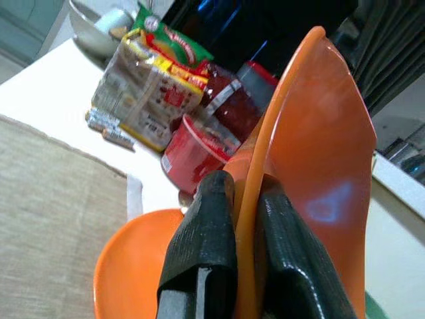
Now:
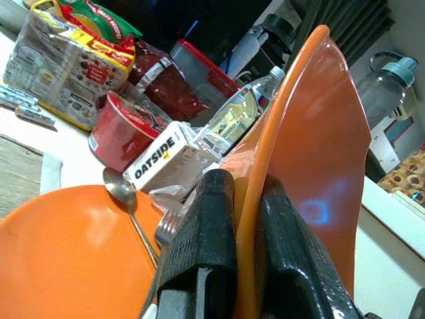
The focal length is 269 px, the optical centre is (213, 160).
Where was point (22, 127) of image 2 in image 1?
[107, 148]
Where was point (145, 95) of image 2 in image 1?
[214, 117]
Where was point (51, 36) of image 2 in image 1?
[137, 63]
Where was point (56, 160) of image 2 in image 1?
[137, 182]
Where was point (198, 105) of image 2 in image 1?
hidden
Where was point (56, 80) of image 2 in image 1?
[137, 103]
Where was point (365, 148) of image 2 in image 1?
moved
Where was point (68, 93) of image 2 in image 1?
[146, 115]
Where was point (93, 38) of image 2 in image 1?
[171, 63]
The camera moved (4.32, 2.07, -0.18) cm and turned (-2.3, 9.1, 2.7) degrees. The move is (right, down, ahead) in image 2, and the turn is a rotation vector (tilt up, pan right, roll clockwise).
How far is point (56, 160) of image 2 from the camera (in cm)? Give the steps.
Match in image 1: (137, 182)
Lens distortion: small
Without the rotation = (137, 182) rotated by (2.3, -9.1, -2.7) degrees = (90, 177)
Parallax in x = 90 - 56 = 34 px
Pixels from centre = 90 - 213 = -123 px
Depth = (focal length * move right - pixels from centre * move ahead) / parallax = (269 * 4.32 - (-123) * (-0.18)) / 34 = (1162.08 - 22.14) / 34 = 1139.94 / 34 = 33.5 cm
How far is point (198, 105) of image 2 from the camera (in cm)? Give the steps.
Match in image 1: hidden, so can't triangulate
Depth: about 51.8 cm
